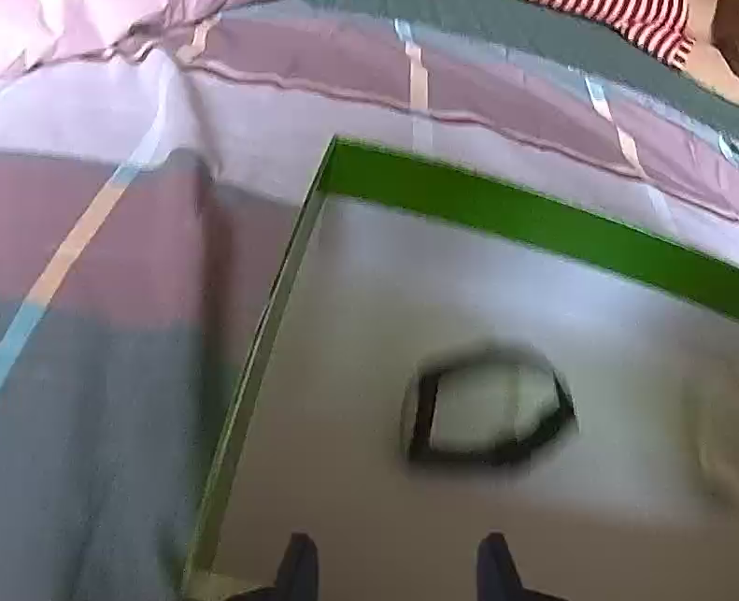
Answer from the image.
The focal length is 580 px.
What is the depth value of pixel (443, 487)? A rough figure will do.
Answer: Roughly 9 inches from the viewpoint.
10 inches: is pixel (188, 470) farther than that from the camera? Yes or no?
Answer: no
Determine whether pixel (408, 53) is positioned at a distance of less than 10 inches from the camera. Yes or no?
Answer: no
